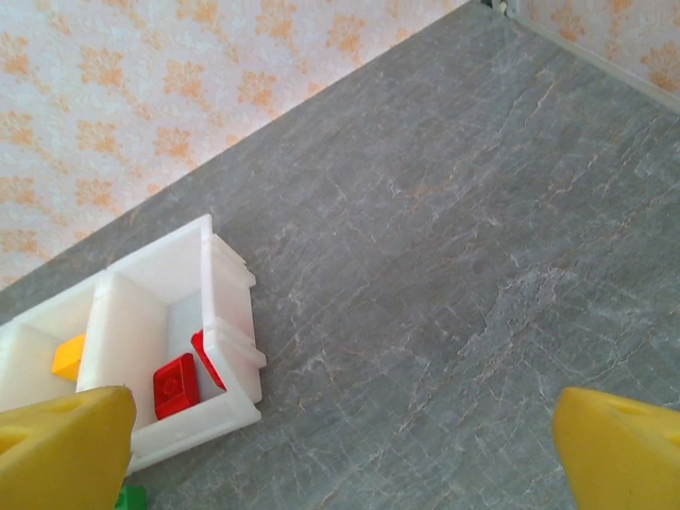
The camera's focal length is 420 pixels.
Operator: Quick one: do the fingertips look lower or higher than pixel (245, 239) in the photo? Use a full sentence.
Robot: In the photo, the fingertips appear lower than pixel (245, 239).
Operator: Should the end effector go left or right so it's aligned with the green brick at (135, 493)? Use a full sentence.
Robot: Measured against the claw, the green brick at (135, 493) lies left.
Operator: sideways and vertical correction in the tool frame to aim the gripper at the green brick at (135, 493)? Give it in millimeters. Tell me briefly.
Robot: It's 168 mm left and 247 mm down.
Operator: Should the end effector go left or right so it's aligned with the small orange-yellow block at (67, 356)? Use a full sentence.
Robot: Measured against the claw, the small orange-yellow block at (67, 356) lies left.
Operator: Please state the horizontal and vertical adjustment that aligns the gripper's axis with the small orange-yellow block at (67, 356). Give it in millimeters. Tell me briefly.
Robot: Move the gripper 284 mm left and 209 mm down.
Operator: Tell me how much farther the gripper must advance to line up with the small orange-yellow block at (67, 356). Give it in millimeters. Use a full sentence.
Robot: Counting only the direction the gripper points, the small orange-yellow block at (67, 356) is ahead of the jaw tips by 264 mm.
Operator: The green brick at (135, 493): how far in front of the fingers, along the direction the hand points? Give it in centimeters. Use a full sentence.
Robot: The axial distance from the jaws to the green brick at (135, 493) is 14.3 cm.
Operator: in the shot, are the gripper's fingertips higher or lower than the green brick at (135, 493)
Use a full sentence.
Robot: In the shot, the gripper's fingertips appear higher than the green brick at (135, 493).
